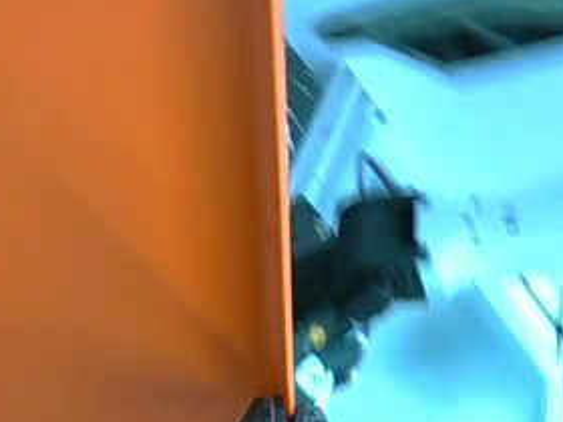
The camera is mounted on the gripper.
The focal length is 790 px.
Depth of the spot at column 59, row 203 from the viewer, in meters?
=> 0.135 m
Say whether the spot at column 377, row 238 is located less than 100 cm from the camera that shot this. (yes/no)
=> Yes
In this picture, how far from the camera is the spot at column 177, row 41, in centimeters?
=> 11.5 cm
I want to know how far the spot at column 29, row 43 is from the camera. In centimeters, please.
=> 12.5 cm
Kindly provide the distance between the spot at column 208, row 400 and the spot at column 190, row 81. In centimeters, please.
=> 6.3 cm
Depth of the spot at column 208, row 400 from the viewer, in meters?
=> 0.148 m
